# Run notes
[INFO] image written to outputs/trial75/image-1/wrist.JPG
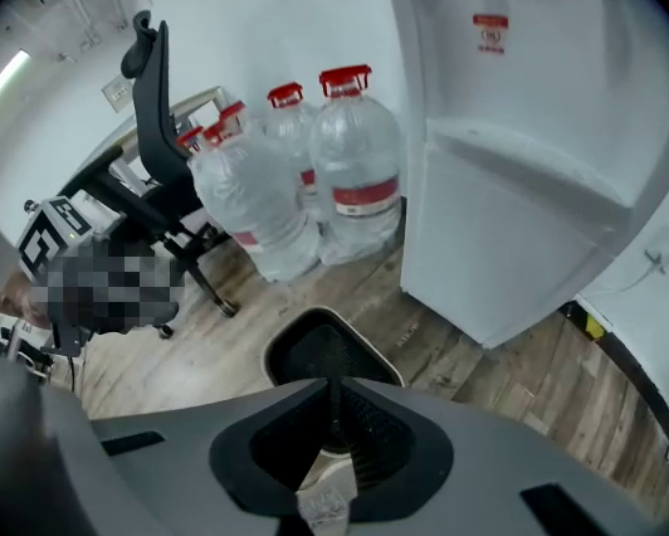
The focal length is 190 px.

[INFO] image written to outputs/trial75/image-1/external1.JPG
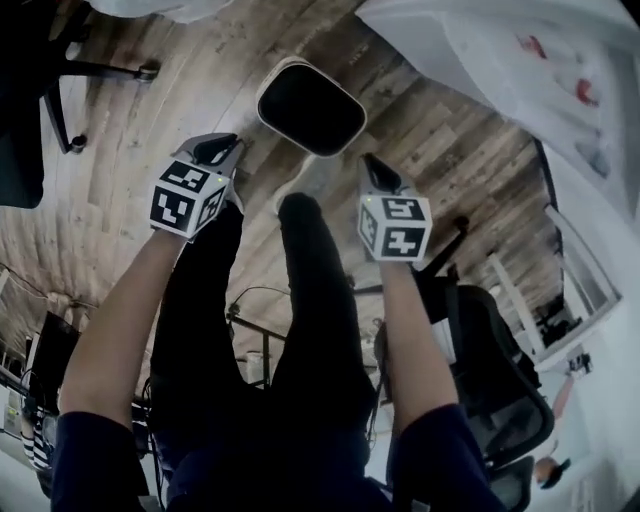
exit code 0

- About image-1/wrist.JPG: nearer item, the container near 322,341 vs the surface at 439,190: the surface at 439,190
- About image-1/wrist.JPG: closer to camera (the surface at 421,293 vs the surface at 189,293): the surface at 421,293
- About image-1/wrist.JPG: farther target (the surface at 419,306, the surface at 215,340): the surface at 215,340
